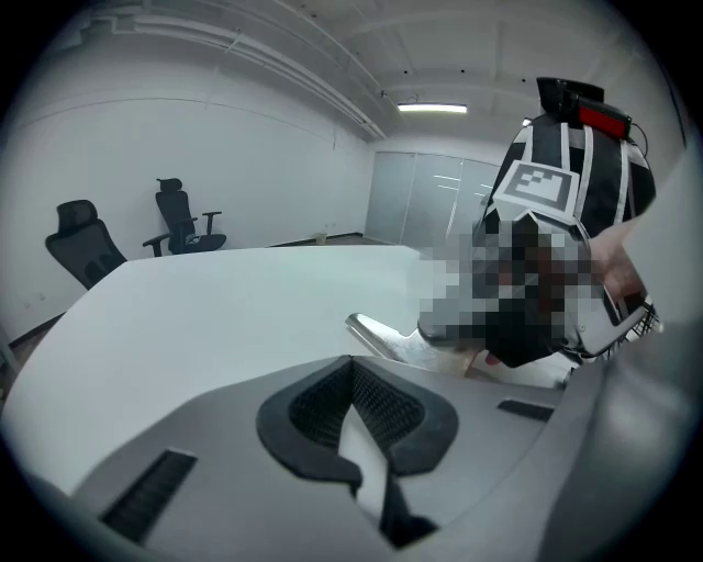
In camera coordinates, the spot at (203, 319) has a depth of 16 cm.
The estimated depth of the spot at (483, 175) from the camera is 258 cm.
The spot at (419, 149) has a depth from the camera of 310 cm.
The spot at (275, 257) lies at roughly 36 cm from the camera.
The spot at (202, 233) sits 160 cm from the camera.
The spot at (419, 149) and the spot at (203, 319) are 455 cm apart.
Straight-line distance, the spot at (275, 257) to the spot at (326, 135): 345 cm.
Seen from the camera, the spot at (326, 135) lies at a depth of 255 cm.
